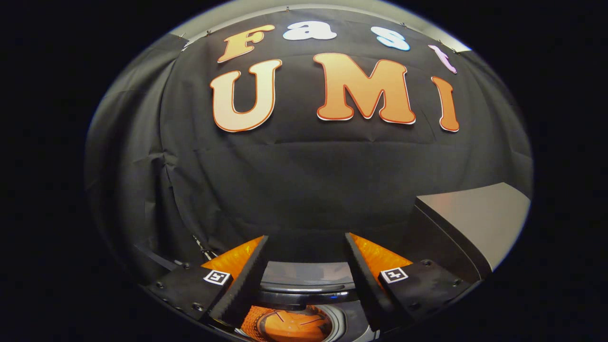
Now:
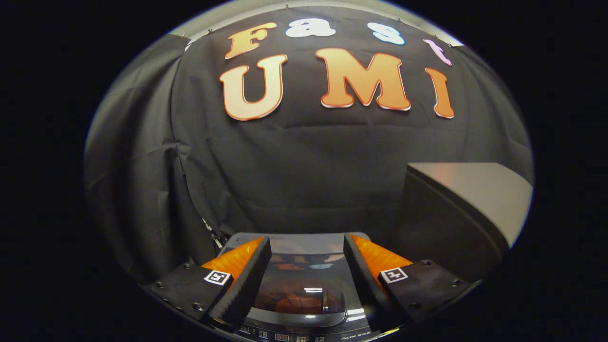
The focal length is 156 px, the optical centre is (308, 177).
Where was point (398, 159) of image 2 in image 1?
[398, 179]
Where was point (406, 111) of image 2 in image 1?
[411, 125]
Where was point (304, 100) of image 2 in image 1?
[298, 111]
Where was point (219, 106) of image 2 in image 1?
[208, 115]
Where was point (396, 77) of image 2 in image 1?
[401, 87]
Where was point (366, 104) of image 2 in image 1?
[367, 117]
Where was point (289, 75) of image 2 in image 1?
[282, 82]
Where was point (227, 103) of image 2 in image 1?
[216, 112]
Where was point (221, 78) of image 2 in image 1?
[212, 84]
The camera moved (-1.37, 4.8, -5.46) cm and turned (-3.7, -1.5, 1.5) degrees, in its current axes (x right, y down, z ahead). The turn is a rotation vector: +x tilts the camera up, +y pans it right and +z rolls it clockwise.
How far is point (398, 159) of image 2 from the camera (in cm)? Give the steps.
Same point in image 1: (398, 179)
Lens distortion: too large to triangulate
Depth ≈ 57.2 cm
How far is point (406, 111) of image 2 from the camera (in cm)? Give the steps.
Same point in image 1: (411, 125)
Lens distortion: too large to triangulate
Depth ≈ 48.2 cm
